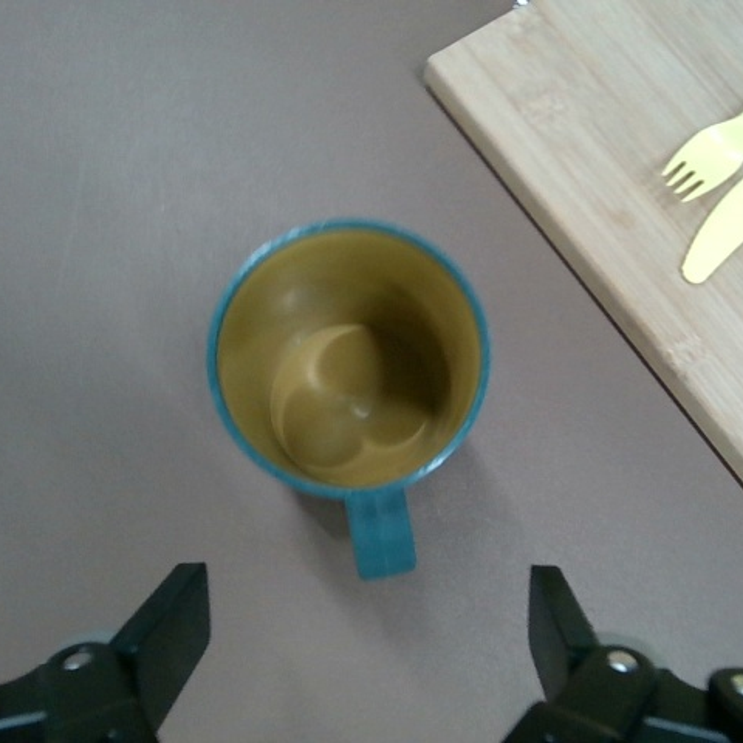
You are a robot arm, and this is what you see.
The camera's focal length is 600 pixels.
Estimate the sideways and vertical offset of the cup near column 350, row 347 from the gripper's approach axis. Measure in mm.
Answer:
Shift 15mm to the left and 66mm up.
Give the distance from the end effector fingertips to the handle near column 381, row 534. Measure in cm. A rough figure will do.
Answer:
2cm.
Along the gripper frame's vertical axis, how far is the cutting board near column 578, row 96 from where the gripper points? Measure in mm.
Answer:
It's 188mm up in the gripper's frame.
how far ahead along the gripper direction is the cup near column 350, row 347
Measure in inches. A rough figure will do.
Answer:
5in ahead.
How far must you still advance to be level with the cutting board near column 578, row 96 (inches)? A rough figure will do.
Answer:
It's 6in.
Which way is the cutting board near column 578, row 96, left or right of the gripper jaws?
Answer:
It's right for the cutting board near column 578, row 96.
